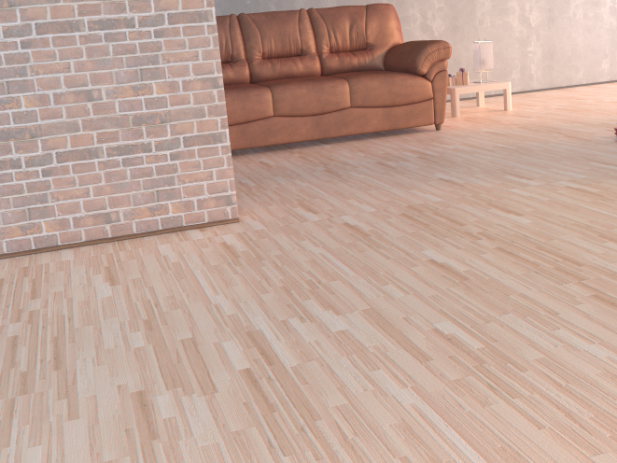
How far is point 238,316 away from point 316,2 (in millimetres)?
5334

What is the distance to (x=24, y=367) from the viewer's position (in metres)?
2.32

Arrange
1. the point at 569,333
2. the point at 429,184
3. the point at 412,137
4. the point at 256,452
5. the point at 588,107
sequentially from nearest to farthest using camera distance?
the point at 256,452 < the point at 569,333 < the point at 429,184 < the point at 412,137 < the point at 588,107

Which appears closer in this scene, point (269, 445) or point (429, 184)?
point (269, 445)

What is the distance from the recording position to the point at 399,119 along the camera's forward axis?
19.5ft

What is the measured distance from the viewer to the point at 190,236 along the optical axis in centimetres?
359

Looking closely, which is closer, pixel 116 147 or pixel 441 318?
pixel 441 318

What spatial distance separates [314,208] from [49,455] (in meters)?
2.24

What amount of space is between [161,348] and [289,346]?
37cm

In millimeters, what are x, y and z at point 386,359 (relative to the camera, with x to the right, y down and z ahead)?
(200, 327, 2114)

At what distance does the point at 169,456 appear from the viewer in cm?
175

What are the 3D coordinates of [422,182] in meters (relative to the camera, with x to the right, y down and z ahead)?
(0.59, -0.25, 4.26)

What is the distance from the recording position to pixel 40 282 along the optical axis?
3.12 m

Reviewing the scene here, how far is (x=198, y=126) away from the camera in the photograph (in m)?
3.63

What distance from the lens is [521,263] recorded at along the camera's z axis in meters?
2.78

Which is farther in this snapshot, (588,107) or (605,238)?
(588,107)

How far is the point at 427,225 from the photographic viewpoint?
3.39 metres

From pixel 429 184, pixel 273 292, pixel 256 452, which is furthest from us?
pixel 429 184

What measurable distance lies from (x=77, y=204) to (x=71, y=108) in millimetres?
405

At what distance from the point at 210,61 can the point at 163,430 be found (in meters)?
2.08

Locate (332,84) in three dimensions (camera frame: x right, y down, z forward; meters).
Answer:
(0.17, -1.03, 5.74)

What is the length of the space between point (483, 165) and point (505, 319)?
238cm

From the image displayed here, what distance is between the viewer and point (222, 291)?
2796 mm
